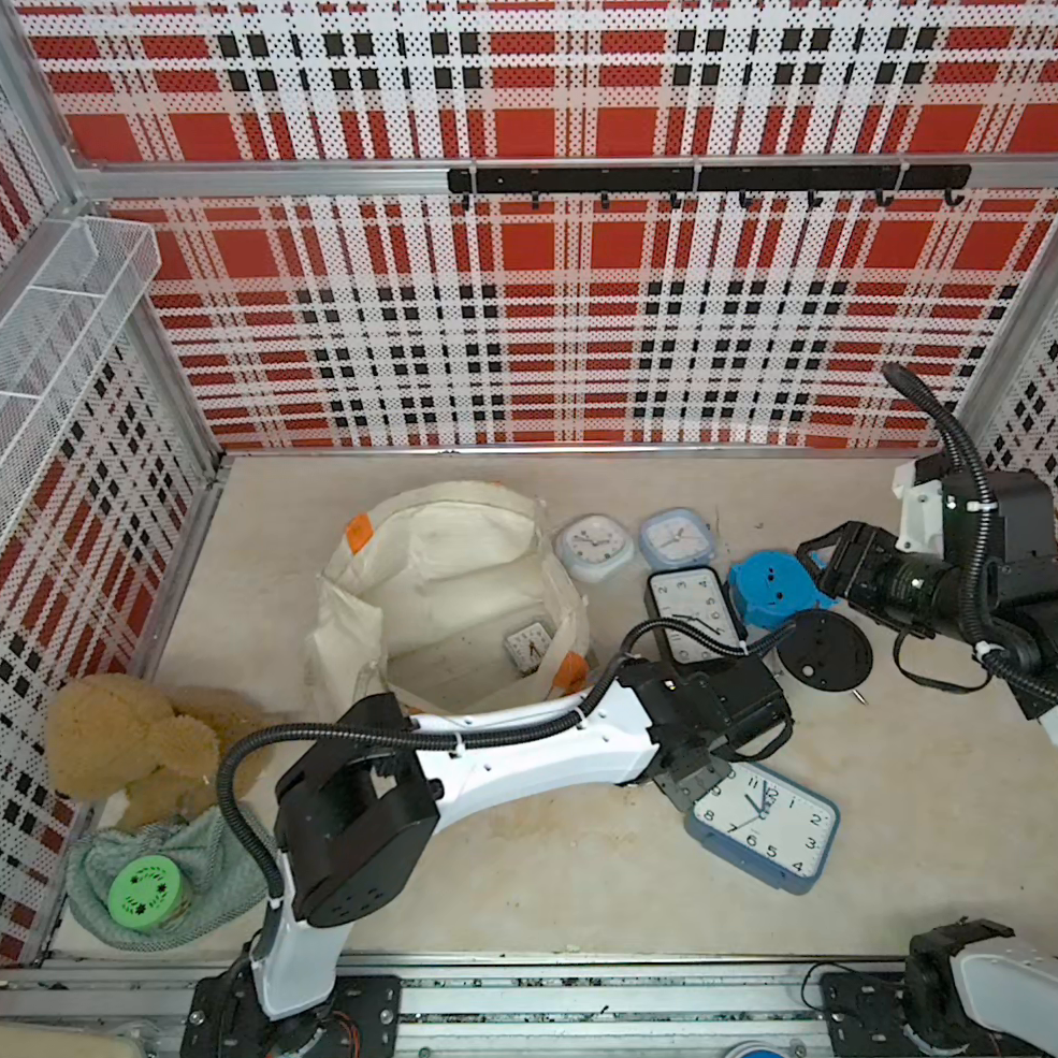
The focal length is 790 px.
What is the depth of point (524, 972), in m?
0.783
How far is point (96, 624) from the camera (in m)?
0.982
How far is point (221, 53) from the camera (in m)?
0.822
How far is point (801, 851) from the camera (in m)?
0.825
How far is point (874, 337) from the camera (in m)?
1.127
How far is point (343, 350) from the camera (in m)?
1.131
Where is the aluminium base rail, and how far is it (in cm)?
(486, 1046), 74.0 cm
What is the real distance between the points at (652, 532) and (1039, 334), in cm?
58.0
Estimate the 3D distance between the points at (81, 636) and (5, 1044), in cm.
41.8
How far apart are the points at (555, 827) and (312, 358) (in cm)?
73.0
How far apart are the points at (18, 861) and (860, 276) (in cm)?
121.2
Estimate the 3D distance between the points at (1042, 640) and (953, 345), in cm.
78.2
